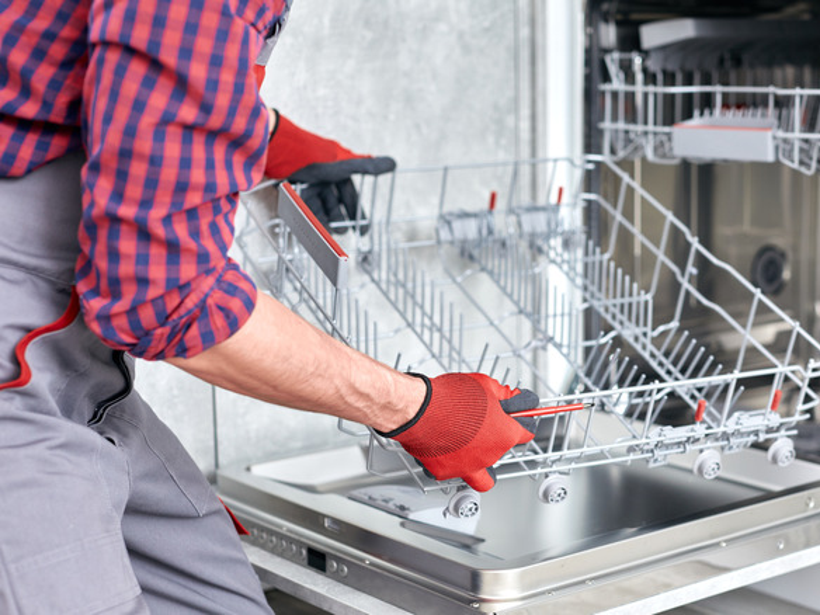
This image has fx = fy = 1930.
### Would you mind estimating how wide the red glove at 465,427 is? Write numbers in words.
Ten centimetres

### How far does the shirt cuff at 204,319 lie from the point of view of this shot? Write numbers in words.
One hundred forty-nine centimetres

